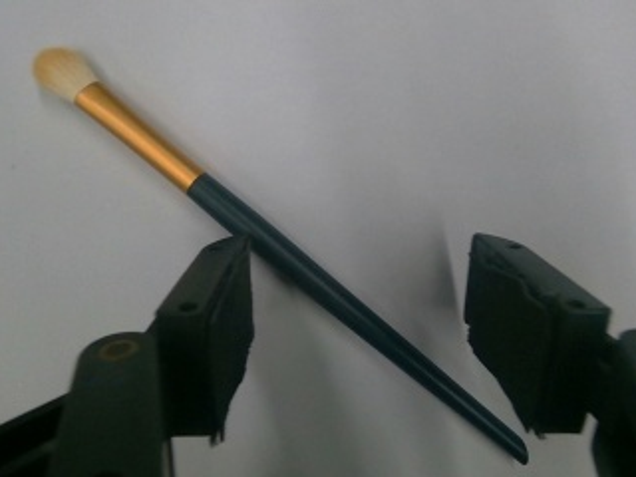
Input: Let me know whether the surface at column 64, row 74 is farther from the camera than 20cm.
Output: no
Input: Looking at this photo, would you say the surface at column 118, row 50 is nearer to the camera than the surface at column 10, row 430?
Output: no
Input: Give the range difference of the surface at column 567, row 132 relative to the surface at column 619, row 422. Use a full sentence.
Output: Relative to the surface at column 619, row 422, the surface at column 567, row 132 is further back by 5.4cm.
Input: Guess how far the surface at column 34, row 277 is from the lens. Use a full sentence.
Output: Judging by eye, the surface at column 34, row 277 is 11.1cm from the camera.
